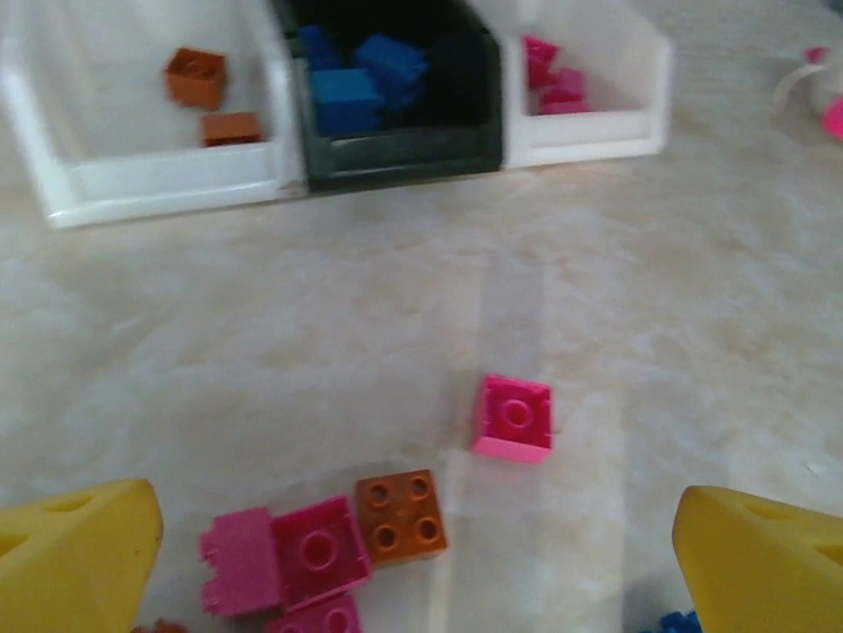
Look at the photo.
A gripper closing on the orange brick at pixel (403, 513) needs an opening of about 3 cm.
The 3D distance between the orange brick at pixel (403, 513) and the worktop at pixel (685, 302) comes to 22 cm.
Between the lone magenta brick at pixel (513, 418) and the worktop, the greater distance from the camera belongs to the worktop.
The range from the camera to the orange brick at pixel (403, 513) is 20 cm.
